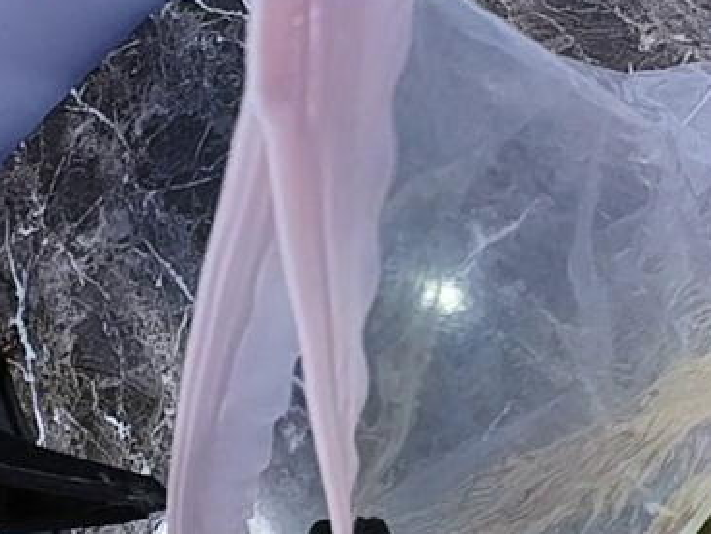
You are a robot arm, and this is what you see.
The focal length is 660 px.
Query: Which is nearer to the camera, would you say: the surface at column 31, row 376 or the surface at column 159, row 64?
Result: surface at column 31, row 376
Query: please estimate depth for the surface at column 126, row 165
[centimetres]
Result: 57.9
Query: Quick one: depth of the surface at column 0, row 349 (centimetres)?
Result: 55.2
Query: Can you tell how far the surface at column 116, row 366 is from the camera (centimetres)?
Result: 49.1
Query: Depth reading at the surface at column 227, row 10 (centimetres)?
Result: 61.5
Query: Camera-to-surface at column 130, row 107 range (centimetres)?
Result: 61.4
